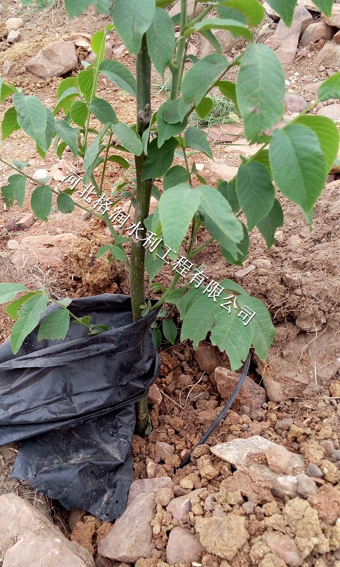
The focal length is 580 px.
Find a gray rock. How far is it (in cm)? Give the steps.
Pixel: (132, 532)
Edges: (115, 560), (154, 494)
Span in pixels = √((154 − 115)² + (560 − 494)²) = 77 px
Real span ≈ 12.6 cm
Depth = focal length × real span / span in pixels = 580 × 12.6 / 77 = 94.9 cm
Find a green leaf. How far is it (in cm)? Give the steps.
Pixel: (260, 90)
Edges: (255, 140), (261, 43)
Span in pixels = √((261 − 255)² + (140 − 43)²) = 97 px
Real span ≈ 10.5 cm
Depth = focal length × real span / span in pixels = 580 × 10.5 / 97 = 62.8 cm
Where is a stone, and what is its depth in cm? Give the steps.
Pixel: (253, 450)
Edges: (211, 448), (303, 458)
Span in pixels = √((303 − 211)² + (458 − 448)²) = 93 px
Real span ≈ 15.9 cm
Depth = focal length × real span / span in pixels = 580 × 15.9 / 93 = 99.2 cm
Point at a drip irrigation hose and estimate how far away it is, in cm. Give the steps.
Pixel: (223, 411)
Edges: (181, 467), (249, 352)
Span in pixels = √((249 − 181)² + (467 − 352)²) = 134 px
Real span ≈ 26.0 cm
Depth = focal length × real span / span in pixels = 580 × 26.0 / 134 = 112.5 cm
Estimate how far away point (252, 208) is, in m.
0.754
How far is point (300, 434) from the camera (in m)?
1.045
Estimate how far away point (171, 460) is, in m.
1.126
